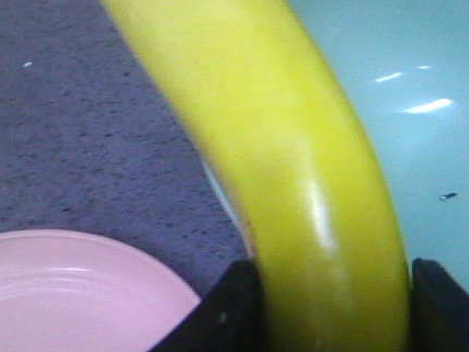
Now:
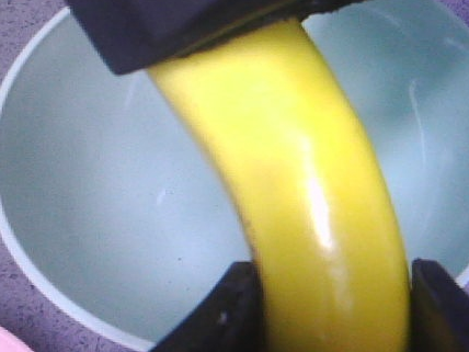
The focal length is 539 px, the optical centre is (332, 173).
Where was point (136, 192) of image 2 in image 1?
hidden
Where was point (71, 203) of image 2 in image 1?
hidden
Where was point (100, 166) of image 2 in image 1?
hidden
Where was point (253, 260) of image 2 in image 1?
on the gripper
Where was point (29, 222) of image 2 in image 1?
hidden
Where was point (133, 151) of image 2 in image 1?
hidden
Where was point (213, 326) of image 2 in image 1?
on the gripper
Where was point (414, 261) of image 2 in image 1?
on the gripper
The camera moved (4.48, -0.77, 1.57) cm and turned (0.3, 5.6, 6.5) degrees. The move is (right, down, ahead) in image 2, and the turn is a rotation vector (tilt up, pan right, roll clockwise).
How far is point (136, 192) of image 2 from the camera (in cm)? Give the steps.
In image 1: hidden, so can't triangulate
Depth by eye ≈ 26.1 cm
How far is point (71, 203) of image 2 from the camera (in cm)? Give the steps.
In image 1: hidden, so can't triangulate
Depth by eye ≈ 22.4 cm
